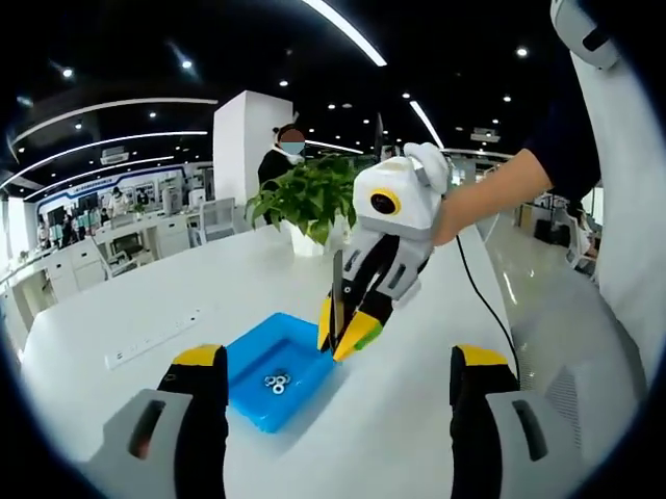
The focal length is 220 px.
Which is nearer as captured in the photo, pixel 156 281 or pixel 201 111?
pixel 156 281

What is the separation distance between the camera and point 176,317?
0.372 metres

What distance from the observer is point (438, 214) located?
0.189 m

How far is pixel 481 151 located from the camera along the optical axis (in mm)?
4484

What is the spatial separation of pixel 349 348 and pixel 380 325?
3.1 cm

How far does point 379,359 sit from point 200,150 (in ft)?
20.760

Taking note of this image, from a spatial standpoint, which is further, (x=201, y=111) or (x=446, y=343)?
(x=201, y=111)

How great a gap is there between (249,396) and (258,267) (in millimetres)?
470

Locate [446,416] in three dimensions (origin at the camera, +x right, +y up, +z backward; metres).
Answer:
(0.131, -0.197, -0.181)

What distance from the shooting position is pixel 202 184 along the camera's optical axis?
503.4 centimetres

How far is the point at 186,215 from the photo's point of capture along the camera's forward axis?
2.075 metres

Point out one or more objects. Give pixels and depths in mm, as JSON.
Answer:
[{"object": "washers", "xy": [276, 383], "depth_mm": 247}]

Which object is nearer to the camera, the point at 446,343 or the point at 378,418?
the point at 378,418

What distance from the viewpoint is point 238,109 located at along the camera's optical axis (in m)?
2.531

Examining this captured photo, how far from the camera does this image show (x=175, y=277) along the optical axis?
0.575 m

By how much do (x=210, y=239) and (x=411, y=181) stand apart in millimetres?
2539

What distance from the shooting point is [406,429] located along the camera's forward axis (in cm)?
17.6

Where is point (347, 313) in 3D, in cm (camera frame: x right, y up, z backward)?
(0.9, -5.4, -18.4)
